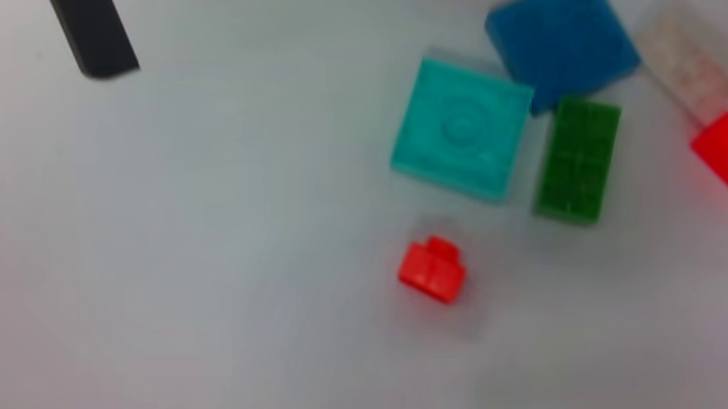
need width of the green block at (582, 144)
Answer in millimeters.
16 millimeters.

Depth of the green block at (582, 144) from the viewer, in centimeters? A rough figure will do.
21 centimeters.

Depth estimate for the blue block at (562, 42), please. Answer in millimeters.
218 millimeters.

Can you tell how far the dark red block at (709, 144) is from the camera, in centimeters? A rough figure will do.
21 centimeters.

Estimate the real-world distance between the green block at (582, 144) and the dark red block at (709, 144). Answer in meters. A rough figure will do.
0.03 meters.

